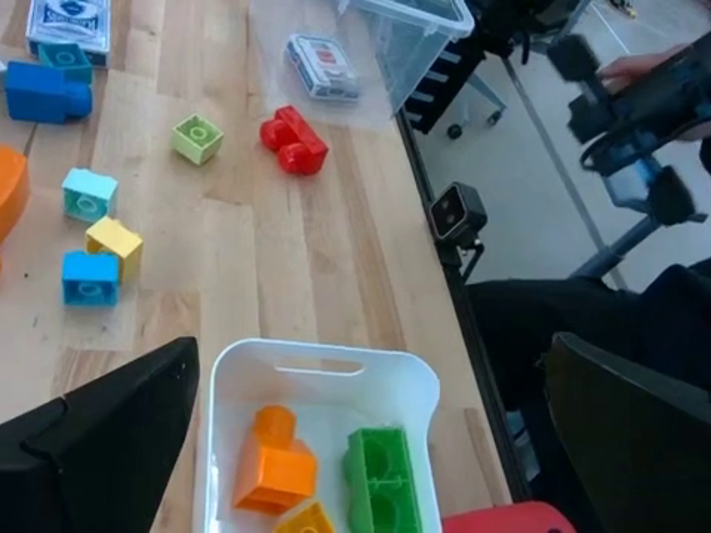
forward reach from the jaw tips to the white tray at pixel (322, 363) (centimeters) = 16.6
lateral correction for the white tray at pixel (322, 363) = left
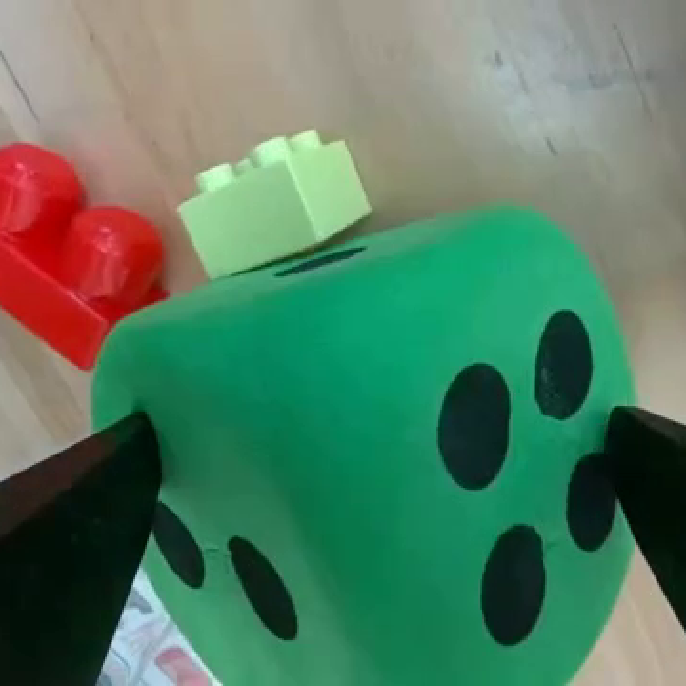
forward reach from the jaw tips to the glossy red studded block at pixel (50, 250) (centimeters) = 6.6
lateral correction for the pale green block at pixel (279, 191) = left
